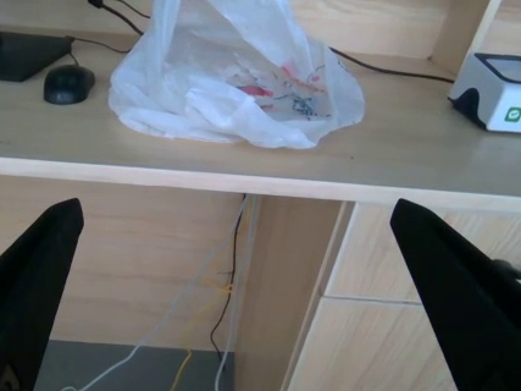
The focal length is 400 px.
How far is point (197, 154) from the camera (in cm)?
39.2
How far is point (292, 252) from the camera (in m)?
0.594
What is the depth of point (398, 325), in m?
0.495
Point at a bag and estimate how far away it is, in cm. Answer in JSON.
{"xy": [195, 55], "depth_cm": 60.0}
